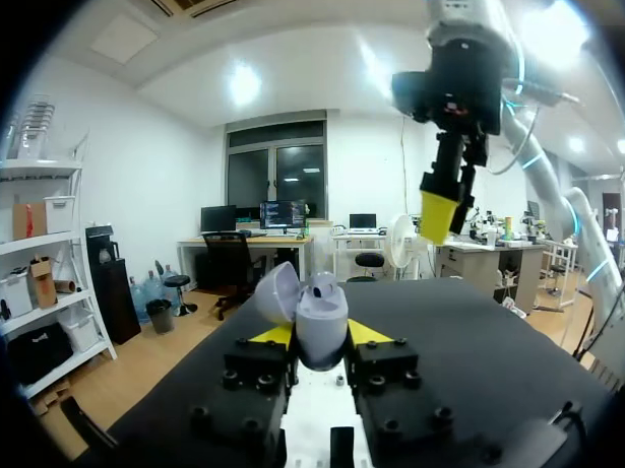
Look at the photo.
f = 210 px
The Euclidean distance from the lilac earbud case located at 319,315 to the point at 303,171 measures 309 cm.
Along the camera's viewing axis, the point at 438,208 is 15 cm out.
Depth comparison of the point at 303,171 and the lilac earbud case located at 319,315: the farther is the point at 303,171.
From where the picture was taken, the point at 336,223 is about 288 cm away.
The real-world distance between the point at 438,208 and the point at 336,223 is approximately 274 cm.
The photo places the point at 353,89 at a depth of 210 cm.
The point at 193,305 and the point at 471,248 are 275 cm apart.
